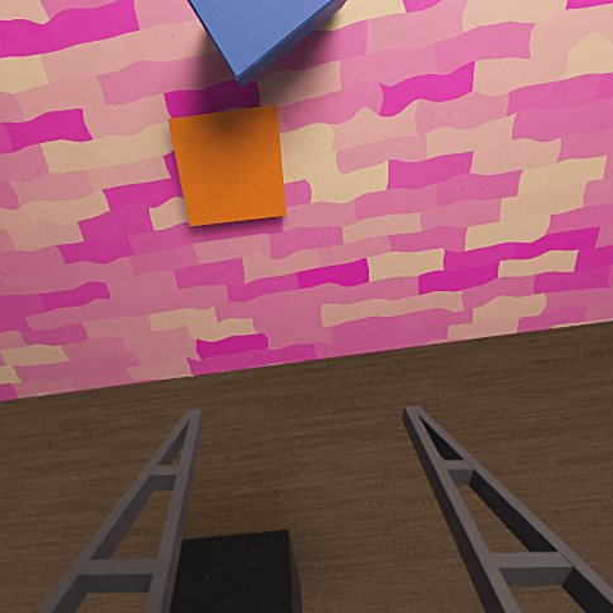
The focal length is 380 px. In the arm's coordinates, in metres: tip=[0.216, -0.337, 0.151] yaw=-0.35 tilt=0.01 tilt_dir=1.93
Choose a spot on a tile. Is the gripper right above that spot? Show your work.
Tile: at (230, 165)
Where the gripper would land: (279, 227)
Gap right in the image ≈ -0.034 m
Gap up in the image ≈ 0.047 m
Image right, in the arm's axes = (cos(yaw), sin(yaw)) = (cos(-0.35), sin(-0.35)) = (0.939, -0.343)
Image up, in the arm's axes = (-sin(yaw), cos(yaw)) = (0.343, 0.939)
Move = gap right × image right + gap up × image up = -0.034 × (0.939, -0.343) + 0.047 × (0.343, 0.939) = (-0.016, 0.056) m
Target = tip + move = (0.216, -0.337) + (-0.016, 0.056) = (0.200, -0.281) m
Length of the move = √((-0.016)² + 0.056²) = 0.058 m
Lined up (within 0.02 m)? 0.058 ≥ 0.02, so no
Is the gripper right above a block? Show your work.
Block: at (259, 30)
Where the gripper would land: (279, 227)
Gap right in the image ≈ -0.012 m
Gap up in the image ≈ 0.115 m
Image right, in the arm's axes = (cos(yaw), sin(yaw)) = (cos(-0.35), sin(-0.35)) = (0.939, -0.343)
Image up, in the arm's axes = (-sin(yaw), cos(yaw)) = (0.343, 0.939)
Move = gap right × image right + gap up × image up = -0.012 × (0.939, -0.343) + 0.115 × (0.343, 0.939) = (0.028, 0.112) m
Target = tip + move = (0.216, -0.337) + (0.028, 0.112) = (0.244, -0.225) m
Length of the move = √(0.028² + 0.112²) = 0.115 m
Lined up (within 0.02 m)? 0.115 ≥ 0.02, so no
